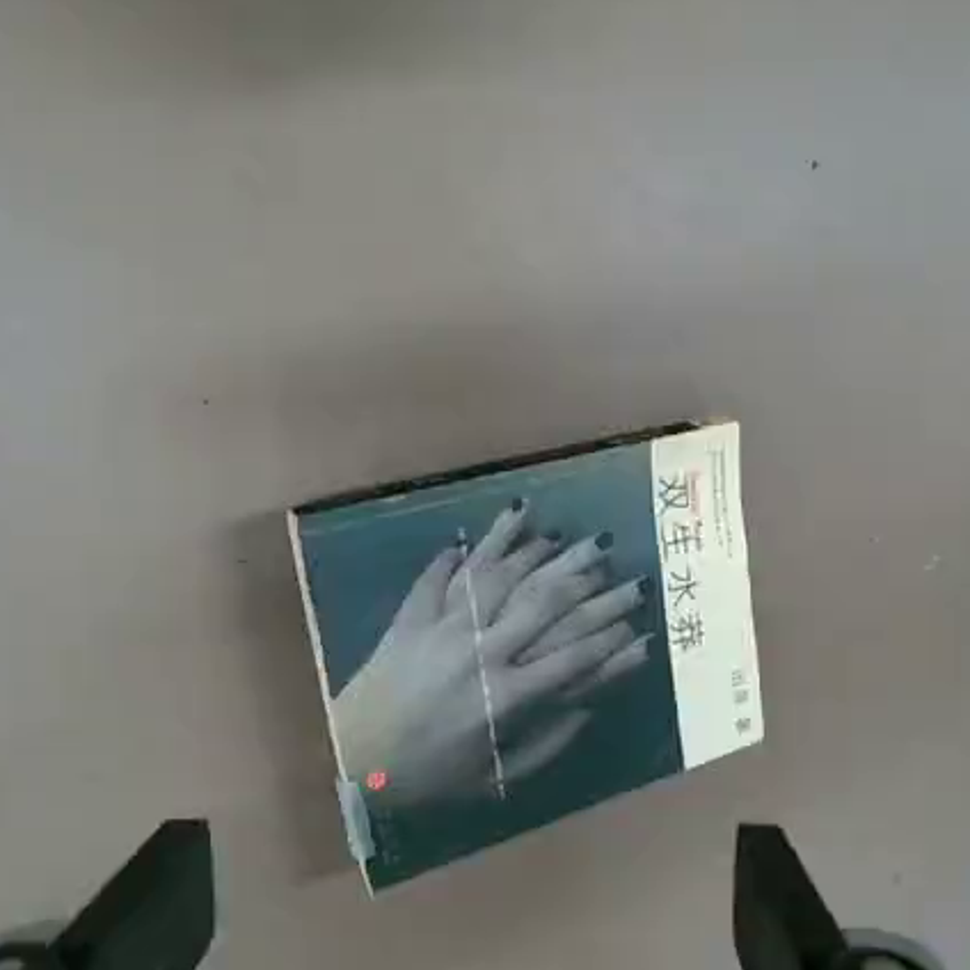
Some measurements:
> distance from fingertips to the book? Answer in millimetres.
230
